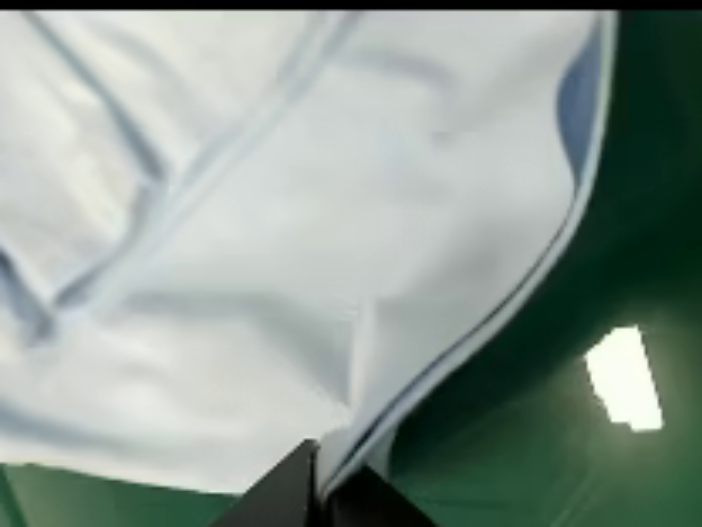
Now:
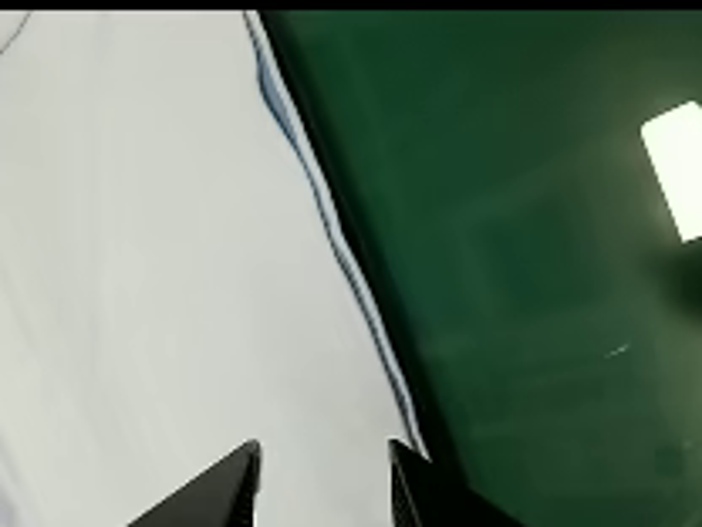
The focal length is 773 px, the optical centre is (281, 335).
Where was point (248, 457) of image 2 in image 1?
on the gripper
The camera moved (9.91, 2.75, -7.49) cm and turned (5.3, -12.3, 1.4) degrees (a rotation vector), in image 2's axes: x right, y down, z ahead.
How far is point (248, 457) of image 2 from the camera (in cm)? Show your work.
Same point in image 1: it moves with the camera, so can't triangulate
Depth ≈ 18.4 cm
